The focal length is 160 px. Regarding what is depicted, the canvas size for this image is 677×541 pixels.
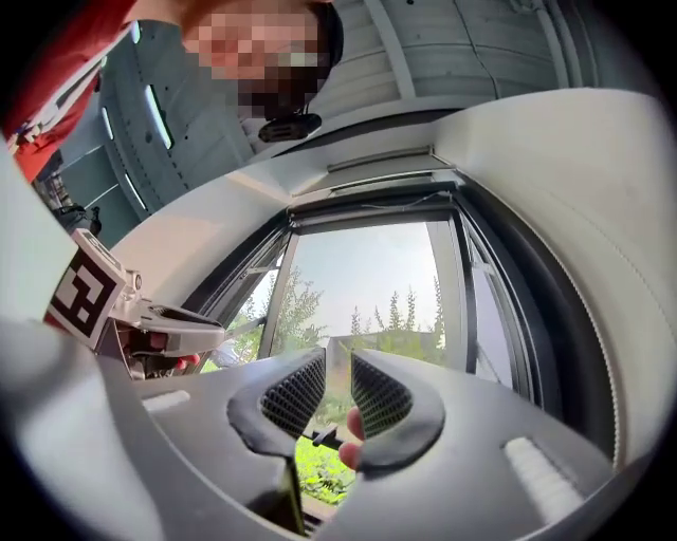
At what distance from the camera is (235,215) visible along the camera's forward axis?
0.48 m

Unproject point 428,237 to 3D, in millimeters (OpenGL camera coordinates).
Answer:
(313, 118, -502)

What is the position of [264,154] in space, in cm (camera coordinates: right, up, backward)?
(-71.0, 113.7, -127.4)

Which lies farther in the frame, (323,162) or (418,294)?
(323,162)

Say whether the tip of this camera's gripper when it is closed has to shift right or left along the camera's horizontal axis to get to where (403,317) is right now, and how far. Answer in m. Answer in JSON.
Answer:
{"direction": "right", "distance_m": 0.198}

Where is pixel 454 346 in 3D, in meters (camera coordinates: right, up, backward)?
(0.303, -0.195, -0.341)

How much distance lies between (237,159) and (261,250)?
161.1 centimetres

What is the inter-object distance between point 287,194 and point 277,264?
354 mm

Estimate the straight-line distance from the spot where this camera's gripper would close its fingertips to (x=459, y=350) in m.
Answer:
0.41

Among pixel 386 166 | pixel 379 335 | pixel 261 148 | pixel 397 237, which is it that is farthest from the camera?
pixel 261 148

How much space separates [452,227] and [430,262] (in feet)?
0.47

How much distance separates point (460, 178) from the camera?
1.389ft

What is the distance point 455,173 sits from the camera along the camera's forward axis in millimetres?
461

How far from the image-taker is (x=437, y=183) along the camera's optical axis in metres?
0.45

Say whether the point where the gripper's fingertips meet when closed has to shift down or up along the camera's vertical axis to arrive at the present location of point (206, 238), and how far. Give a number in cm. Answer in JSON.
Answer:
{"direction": "up", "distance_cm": 15.3}

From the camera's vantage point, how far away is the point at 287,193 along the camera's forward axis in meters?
0.72

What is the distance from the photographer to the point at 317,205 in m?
0.65

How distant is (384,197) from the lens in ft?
1.74

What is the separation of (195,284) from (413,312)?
63.9 centimetres

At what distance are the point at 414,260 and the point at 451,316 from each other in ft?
0.68

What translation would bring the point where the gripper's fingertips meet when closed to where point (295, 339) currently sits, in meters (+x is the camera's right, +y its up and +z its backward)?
(-0.144, -0.192, -0.430)

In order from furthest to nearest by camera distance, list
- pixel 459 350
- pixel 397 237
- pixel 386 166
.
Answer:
pixel 386 166, pixel 397 237, pixel 459 350

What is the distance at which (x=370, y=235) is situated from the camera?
587 millimetres

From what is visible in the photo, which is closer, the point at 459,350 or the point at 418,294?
the point at 459,350

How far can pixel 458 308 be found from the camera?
1.235ft

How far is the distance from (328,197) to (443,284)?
0.55 meters

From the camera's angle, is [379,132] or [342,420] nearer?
[342,420]
